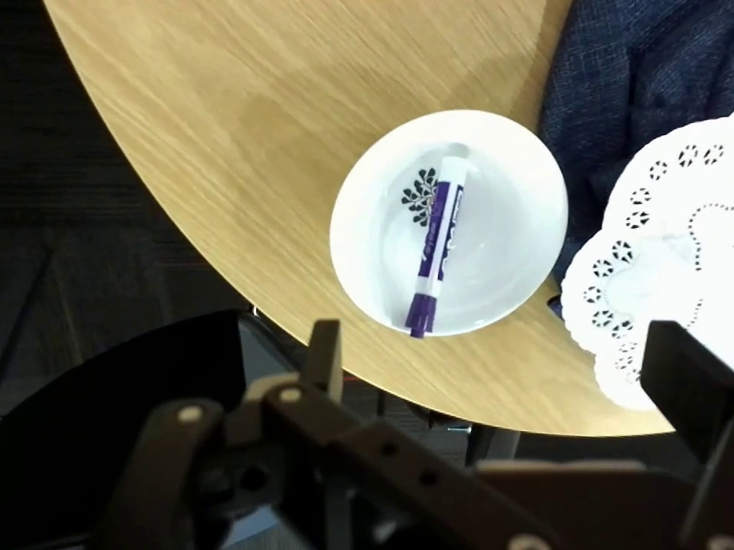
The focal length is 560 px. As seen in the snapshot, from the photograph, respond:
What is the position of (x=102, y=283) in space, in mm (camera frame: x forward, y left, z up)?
(1193, 552, -18)

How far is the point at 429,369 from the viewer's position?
0.434 m

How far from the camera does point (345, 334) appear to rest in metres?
0.420

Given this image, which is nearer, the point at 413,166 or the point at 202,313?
the point at 413,166

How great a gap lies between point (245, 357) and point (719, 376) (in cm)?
54.0

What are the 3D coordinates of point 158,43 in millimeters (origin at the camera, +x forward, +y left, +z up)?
(327, 119, 133)

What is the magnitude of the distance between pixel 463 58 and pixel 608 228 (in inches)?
5.45

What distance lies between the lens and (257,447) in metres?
0.112

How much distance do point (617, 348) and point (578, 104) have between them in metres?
0.162

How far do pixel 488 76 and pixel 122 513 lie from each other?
336 millimetres

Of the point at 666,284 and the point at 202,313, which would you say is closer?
the point at 666,284

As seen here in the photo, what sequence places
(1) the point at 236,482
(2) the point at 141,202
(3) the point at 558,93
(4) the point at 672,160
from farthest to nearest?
(2) the point at 141,202 → (3) the point at 558,93 → (4) the point at 672,160 → (1) the point at 236,482

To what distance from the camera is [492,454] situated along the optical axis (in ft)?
2.633

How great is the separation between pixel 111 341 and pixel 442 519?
1.318 m

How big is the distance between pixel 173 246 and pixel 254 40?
0.917m

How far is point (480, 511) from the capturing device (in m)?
0.075

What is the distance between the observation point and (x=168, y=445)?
0.099 meters

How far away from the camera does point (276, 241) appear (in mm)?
390

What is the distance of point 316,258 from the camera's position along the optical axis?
0.398 meters

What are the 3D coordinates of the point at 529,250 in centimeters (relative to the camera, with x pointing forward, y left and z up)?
(36.8, -10.8, 1.6)

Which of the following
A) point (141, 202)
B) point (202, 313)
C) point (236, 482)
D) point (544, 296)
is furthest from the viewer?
point (202, 313)

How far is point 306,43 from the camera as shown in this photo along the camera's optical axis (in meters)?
0.335

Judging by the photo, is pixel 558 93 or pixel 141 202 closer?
pixel 558 93
